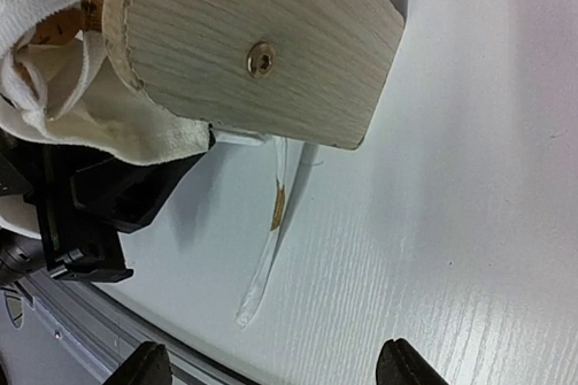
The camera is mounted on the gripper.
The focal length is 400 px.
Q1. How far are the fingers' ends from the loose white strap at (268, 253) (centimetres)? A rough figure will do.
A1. 14

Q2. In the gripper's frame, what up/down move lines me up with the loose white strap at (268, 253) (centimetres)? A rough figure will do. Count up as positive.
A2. -7

